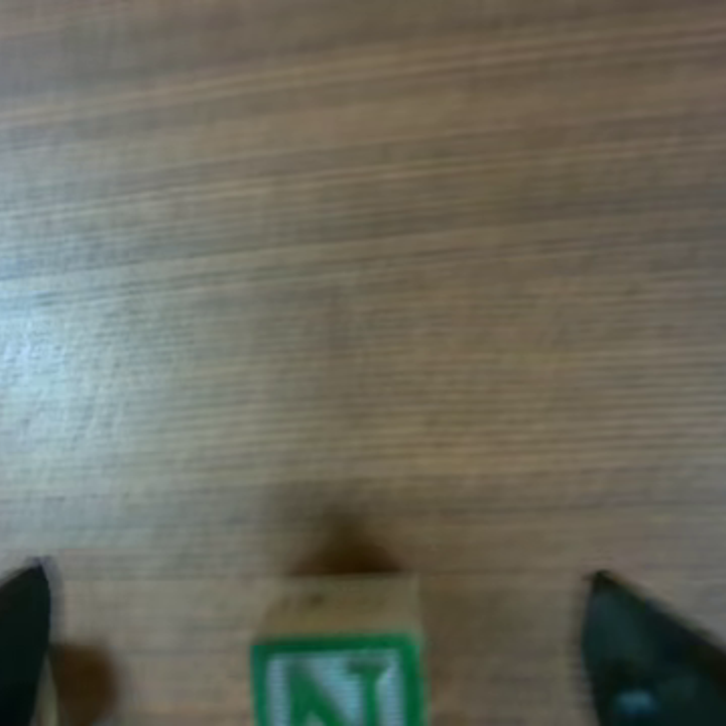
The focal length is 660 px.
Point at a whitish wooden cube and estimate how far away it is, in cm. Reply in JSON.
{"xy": [337, 676], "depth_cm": 11.2}
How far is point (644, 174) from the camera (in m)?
0.138
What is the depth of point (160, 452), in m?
0.150
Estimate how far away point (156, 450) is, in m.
0.150
